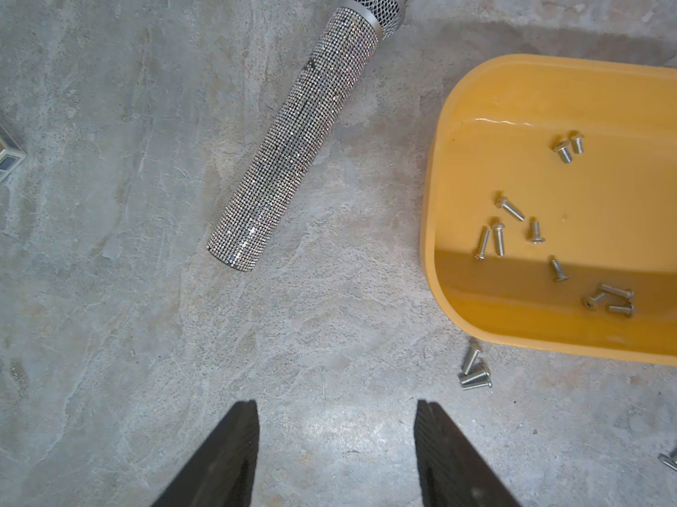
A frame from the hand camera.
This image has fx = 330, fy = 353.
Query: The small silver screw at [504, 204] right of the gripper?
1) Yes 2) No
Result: 1) Yes
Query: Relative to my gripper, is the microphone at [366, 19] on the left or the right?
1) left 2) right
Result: 2) right
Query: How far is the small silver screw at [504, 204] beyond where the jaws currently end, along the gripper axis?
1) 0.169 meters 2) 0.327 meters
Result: 1) 0.169 meters
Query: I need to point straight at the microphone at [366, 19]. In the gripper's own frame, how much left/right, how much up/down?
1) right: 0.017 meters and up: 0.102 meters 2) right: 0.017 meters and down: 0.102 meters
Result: 1) right: 0.017 meters and up: 0.102 meters
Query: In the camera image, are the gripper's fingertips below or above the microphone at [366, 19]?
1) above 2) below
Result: 2) below
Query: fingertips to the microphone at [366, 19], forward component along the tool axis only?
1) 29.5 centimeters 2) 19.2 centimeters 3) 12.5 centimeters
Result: 2) 19.2 centimeters
